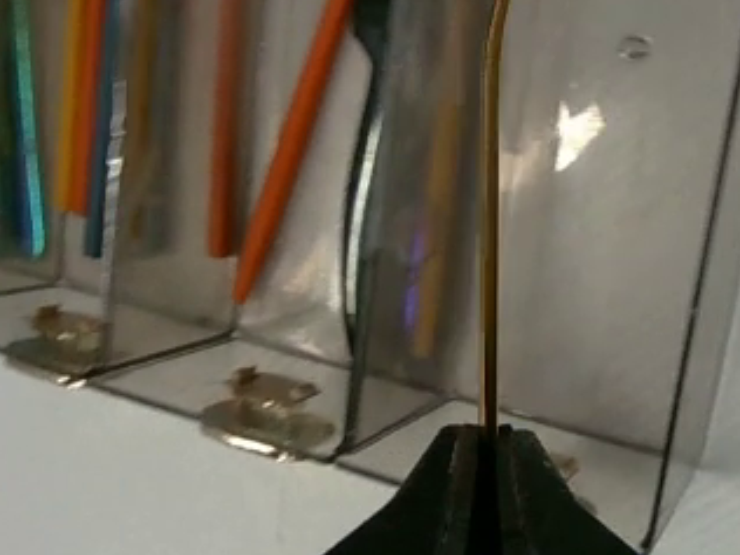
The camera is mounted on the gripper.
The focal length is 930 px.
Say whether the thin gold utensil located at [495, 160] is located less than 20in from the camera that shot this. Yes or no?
Yes

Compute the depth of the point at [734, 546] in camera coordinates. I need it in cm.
24.2

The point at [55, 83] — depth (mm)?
338

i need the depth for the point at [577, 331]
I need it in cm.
25.7

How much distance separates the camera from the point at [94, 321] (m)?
0.312

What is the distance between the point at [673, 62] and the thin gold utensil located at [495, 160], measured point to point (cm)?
5.5

